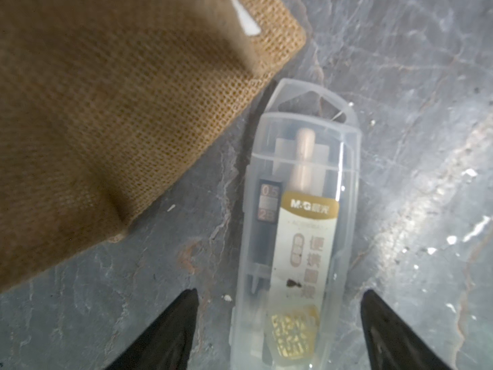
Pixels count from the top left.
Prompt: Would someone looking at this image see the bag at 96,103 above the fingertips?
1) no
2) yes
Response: 2) yes

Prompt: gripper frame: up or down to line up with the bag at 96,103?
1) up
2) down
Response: 1) up

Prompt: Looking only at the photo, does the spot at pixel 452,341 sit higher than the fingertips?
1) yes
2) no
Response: 2) no

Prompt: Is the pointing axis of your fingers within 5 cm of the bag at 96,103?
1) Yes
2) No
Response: 2) No

